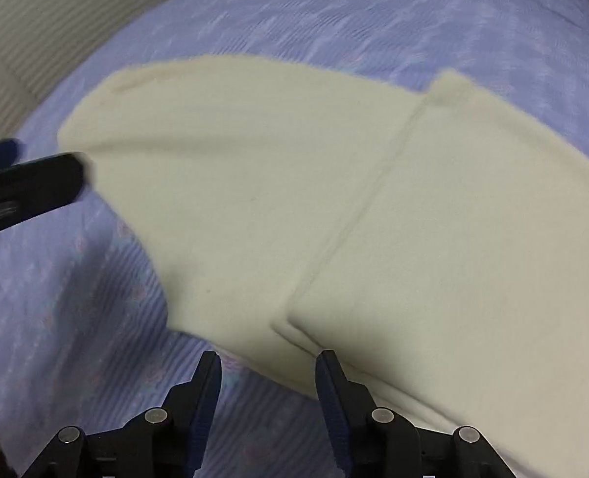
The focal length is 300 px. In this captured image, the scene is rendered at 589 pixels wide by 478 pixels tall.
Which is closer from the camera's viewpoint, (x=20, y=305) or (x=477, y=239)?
(x=477, y=239)

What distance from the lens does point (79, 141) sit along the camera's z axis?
28.2 cm

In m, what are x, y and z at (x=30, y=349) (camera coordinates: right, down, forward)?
(-0.282, 0.109, 0.212)

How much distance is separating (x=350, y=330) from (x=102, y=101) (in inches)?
15.11

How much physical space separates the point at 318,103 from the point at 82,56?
1.27 metres

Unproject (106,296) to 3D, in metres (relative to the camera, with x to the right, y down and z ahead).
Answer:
(-0.153, 0.044, 0.209)

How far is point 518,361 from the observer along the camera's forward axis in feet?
0.47

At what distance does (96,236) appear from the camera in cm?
24.1

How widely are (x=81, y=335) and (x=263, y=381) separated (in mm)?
165

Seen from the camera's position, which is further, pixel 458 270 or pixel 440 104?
pixel 440 104

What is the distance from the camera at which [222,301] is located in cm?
17.8

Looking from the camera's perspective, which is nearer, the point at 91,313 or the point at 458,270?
the point at 458,270

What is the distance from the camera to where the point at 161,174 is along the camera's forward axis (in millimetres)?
240

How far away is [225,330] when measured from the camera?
17.0 cm

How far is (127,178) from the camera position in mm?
247

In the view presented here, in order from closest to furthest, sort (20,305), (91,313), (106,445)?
(106,445)
(91,313)
(20,305)

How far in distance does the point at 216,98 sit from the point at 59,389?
1.038 ft

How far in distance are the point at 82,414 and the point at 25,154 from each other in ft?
1.55

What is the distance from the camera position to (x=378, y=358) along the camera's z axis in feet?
0.51

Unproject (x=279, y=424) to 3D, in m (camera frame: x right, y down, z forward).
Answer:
(-0.007, 0.111, 0.157)

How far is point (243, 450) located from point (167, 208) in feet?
0.61

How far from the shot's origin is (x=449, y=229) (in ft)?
0.59

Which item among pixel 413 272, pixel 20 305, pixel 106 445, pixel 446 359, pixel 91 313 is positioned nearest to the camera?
pixel 106 445
